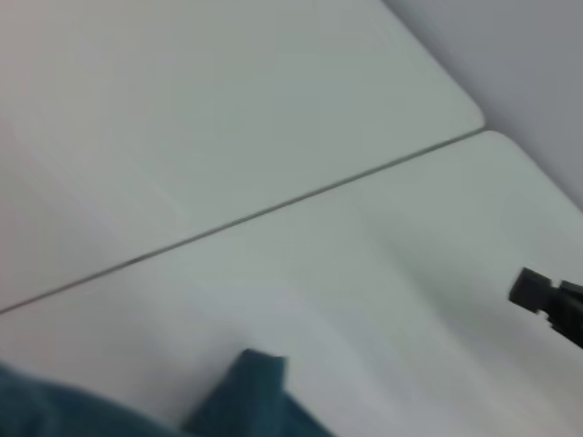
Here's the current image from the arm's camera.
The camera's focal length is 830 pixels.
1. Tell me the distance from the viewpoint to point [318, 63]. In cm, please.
Estimated at 76.8cm.
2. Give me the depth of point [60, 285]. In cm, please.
I'd estimate 48.9cm.
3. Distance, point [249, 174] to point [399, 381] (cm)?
About 18.8cm, straight-line.
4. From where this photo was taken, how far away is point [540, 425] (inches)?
Maybe 23.7in.
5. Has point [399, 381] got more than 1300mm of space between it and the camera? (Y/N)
N
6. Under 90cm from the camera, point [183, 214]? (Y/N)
Y
